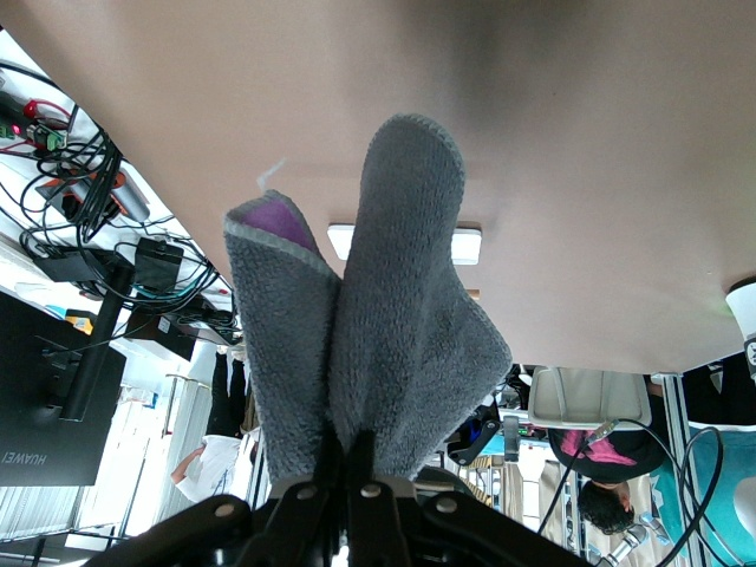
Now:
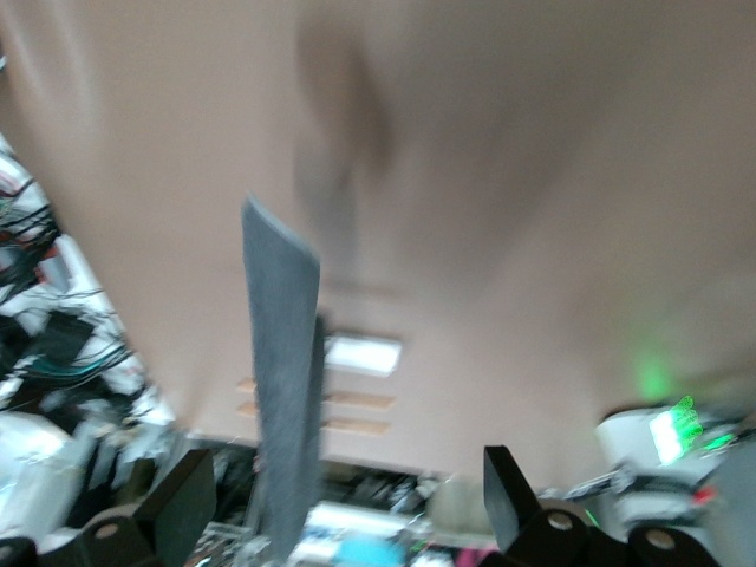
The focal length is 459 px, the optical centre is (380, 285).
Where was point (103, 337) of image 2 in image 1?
[193, 258]
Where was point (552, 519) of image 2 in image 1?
on the gripper
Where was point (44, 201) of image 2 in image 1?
[96, 126]
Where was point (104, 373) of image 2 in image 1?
[203, 293]
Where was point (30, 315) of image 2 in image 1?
[127, 246]
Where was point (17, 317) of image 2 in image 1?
[117, 248]
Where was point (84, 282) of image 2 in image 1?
[159, 207]
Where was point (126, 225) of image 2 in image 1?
[175, 137]
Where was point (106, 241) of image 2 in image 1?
[163, 159]
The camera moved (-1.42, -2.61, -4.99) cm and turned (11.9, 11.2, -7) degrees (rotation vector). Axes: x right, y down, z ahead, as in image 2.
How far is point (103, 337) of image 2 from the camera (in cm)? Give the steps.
In image 1: (193, 258)
Lens distortion: small
Without the rotation = (193, 258) rotated by (-11.9, -11.2, 7) degrees = (76, 325)
Disparity in x = 76 − 103 = -27 px
Pixels from centre = 76 − 380 = -304 px
Depth = (focal length × move right − pixels from centre × move ahead) / disparity = (459 × (-1.42) − (-304) × (-4.99)) / (-27) = (-651.78 − 1516.96) / (-27) = -2168.74 / (-27) = 80.3 cm
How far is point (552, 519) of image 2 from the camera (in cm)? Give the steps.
In image 1: it moves with the camera, so can't triangulate
Estimated depth ≈ 10.4 cm
